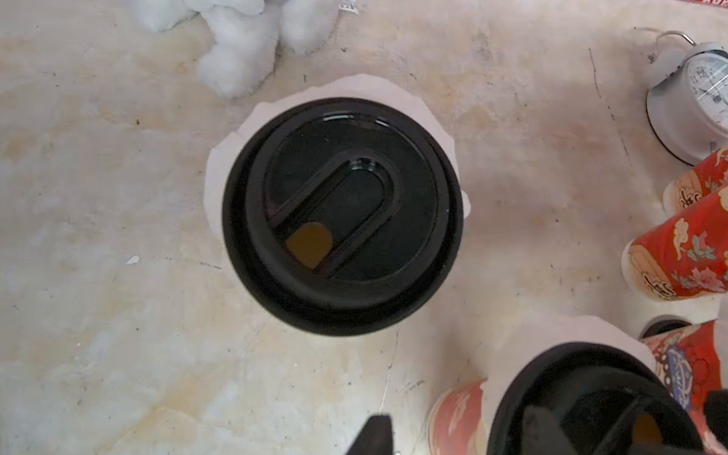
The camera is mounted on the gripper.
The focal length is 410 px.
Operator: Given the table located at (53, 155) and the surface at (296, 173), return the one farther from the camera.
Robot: That would be the table located at (53, 155).
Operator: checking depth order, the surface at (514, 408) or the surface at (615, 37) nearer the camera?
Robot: The surface at (514, 408), by the look of it.
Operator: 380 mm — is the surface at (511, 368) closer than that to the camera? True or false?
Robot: true
